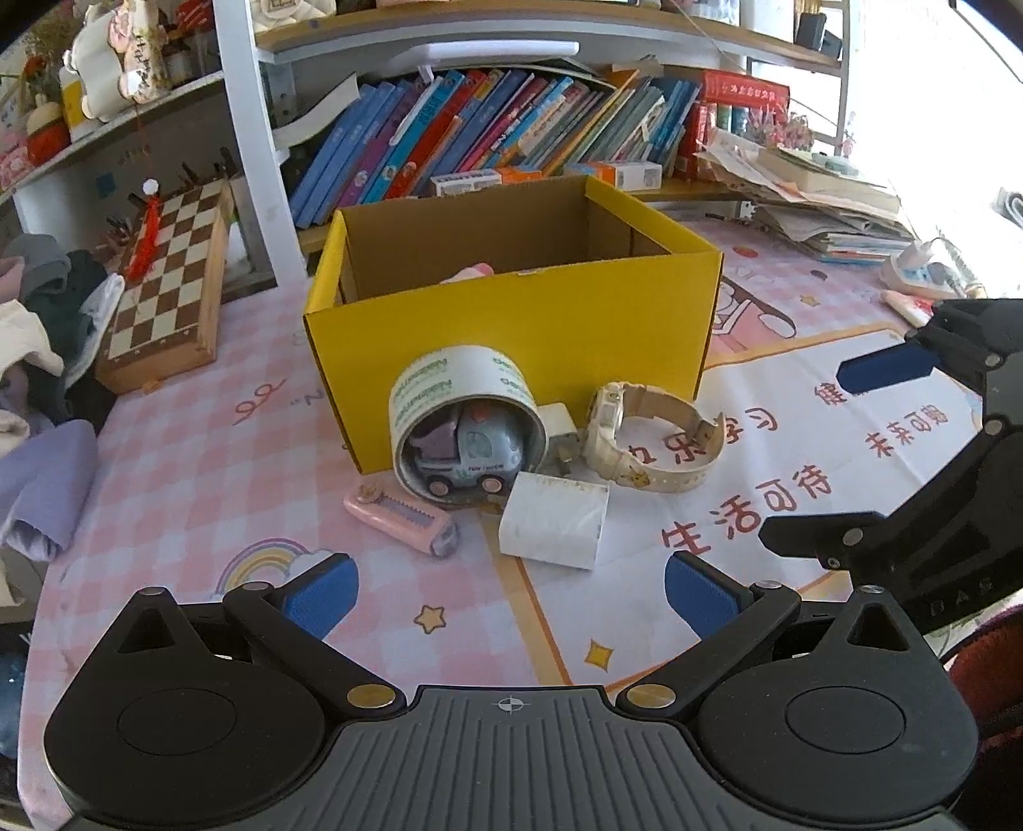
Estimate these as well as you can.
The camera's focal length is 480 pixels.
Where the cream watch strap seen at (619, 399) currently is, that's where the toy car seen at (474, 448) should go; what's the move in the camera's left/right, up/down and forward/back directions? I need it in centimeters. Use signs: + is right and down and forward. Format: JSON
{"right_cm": 8.1, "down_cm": -2.7, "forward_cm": 2.1}
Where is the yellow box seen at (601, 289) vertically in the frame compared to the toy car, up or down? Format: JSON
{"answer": "up"}
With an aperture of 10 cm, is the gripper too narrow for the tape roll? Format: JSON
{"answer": false}
